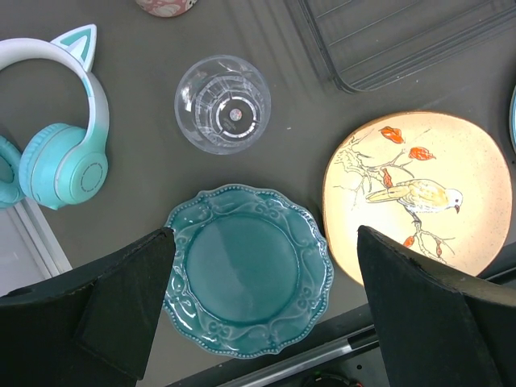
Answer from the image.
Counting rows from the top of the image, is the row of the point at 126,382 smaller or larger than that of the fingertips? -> The row number is larger for the point at 126,382.
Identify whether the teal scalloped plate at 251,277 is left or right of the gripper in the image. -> I'd say left.
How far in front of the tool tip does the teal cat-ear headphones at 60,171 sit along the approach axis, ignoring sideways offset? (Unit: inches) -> Roughly 5.0in.
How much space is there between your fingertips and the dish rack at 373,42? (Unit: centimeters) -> The dish rack at 373,42 is 28.9cm away.
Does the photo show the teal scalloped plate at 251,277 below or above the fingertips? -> The teal scalloped plate at 251,277 appears below the fingertips in the photo.
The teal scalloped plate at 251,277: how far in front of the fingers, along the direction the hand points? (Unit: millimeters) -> Approx. 81mm.
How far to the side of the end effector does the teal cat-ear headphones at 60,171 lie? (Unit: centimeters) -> Just about 19.8cm left.
